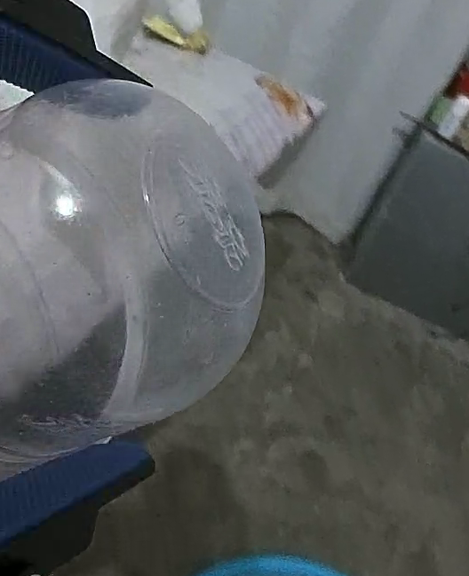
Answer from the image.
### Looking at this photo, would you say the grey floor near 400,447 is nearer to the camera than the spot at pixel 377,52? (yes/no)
Yes

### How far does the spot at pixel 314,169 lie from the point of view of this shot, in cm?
Roughly 130.5 centimeters

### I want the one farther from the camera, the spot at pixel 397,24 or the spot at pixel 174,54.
The spot at pixel 397,24

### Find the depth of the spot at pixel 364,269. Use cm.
Roughly 123.0 centimeters

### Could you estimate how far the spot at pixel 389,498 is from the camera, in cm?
Roughly 81.3 centimeters

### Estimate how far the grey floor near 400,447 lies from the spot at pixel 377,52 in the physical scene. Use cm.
Roughly 84.2 centimeters

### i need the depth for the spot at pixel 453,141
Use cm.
Roughly 109.6 centimeters

